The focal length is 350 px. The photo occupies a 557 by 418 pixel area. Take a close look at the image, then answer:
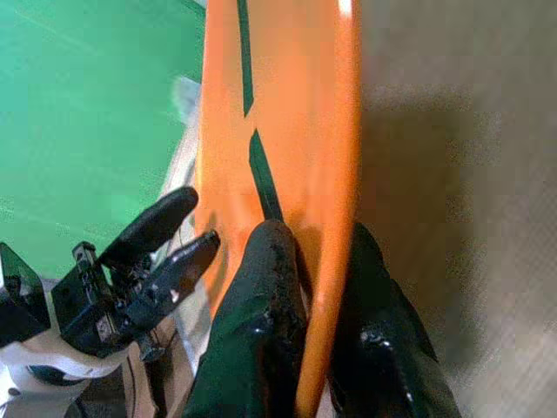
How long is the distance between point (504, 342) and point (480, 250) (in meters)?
0.024

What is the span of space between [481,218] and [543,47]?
48 mm

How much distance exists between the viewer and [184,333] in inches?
10.05

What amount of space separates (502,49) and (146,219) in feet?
0.683

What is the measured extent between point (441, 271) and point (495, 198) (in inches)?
1.02

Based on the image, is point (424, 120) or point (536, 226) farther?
point (424, 120)

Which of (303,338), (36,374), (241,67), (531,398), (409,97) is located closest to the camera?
(303,338)

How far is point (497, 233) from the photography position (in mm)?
95

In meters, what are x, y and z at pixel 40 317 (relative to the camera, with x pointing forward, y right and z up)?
(0.182, -0.123, -0.058)

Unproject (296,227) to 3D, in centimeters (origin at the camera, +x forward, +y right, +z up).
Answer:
(10.1, 0.5, -0.6)

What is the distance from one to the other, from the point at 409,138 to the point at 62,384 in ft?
0.778

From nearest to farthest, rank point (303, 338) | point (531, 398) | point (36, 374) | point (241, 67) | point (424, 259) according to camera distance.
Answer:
1. point (303, 338)
2. point (531, 398)
3. point (424, 259)
4. point (241, 67)
5. point (36, 374)

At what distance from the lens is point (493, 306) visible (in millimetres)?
91

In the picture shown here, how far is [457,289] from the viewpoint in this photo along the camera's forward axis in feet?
0.327

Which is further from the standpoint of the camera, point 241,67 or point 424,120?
point 241,67

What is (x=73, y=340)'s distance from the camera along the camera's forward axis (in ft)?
0.664

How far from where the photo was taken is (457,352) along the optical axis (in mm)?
95

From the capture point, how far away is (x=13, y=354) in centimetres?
18.1

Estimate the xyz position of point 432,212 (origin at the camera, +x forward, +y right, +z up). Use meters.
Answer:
(0.112, 0.050, -0.002)

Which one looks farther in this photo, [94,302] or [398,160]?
[94,302]

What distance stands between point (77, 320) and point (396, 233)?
182 mm

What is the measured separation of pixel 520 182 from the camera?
0.092 meters

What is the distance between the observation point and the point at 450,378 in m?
0.094
